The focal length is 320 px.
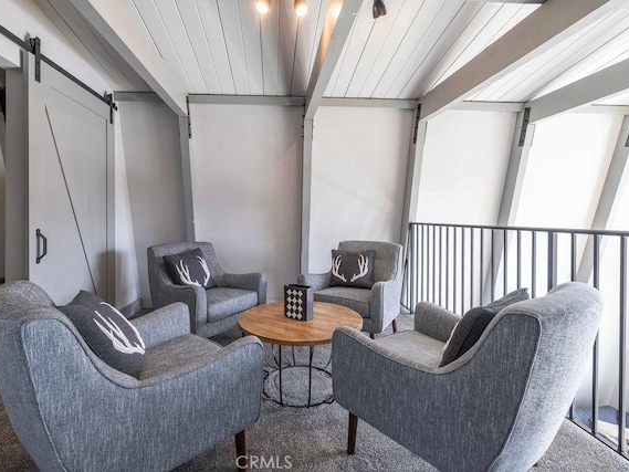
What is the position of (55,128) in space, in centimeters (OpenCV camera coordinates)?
(-195, -81, 231)

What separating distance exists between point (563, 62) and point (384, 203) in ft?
6.49

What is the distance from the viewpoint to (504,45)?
2.26 m

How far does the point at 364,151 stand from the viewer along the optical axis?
365cm

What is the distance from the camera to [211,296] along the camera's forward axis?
2.77m

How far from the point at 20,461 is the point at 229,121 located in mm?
3093

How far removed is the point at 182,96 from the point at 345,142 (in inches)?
69.9

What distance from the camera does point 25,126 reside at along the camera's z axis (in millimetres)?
2031

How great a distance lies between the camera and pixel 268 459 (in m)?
1.49

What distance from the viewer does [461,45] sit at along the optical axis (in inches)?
97.9

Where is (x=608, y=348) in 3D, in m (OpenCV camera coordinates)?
(3.59, 1.38, 4.00)

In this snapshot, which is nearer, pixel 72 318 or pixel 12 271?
pixel 72 318

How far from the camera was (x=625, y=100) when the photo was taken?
3.30 m

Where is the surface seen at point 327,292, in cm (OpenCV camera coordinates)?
(12, 53, 297)

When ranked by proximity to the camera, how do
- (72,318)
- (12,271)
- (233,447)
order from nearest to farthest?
(72,318)
(233,447)
(12,271)

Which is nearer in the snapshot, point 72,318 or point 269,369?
point 72,318

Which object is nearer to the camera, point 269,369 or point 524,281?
point 269,369

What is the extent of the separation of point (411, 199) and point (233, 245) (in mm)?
2143

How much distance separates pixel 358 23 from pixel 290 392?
2.55 m

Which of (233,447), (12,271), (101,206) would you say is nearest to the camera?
(233,447)

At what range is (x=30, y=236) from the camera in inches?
80.4

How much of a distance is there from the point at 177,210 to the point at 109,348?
2.68 m

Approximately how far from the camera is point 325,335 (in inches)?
68.8
